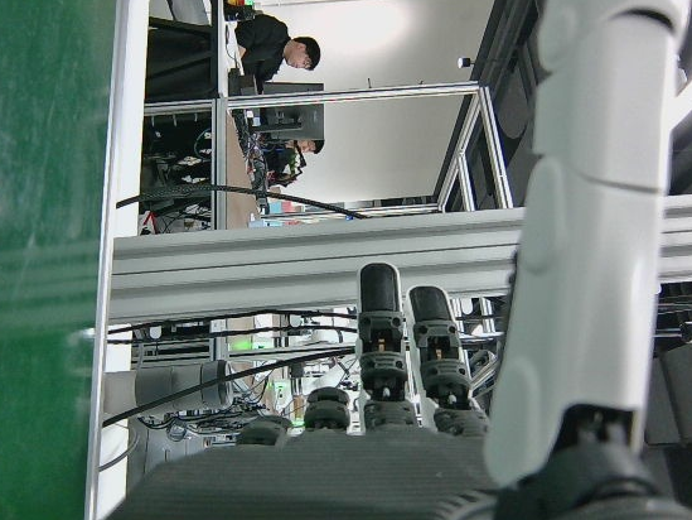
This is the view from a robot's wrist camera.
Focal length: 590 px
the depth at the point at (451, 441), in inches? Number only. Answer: 3.7
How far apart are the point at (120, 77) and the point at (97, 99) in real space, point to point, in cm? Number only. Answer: 6.7
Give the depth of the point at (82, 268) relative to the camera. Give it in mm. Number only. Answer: 262
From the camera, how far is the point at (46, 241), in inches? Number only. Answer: 8.9
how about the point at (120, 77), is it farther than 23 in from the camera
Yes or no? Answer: No
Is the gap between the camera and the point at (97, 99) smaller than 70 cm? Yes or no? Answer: Yes
